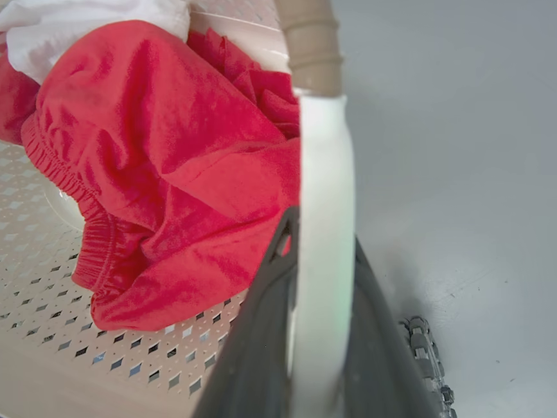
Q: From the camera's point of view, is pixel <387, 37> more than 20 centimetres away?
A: Yes
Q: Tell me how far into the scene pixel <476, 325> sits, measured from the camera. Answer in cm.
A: 47.3 centimetres
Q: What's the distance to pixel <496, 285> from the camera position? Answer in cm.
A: 44.9 centimetres
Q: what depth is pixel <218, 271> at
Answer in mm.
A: 195 millimetres
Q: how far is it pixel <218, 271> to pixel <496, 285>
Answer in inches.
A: 17.8 inches
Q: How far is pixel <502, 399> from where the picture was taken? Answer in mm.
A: 488 millimetres
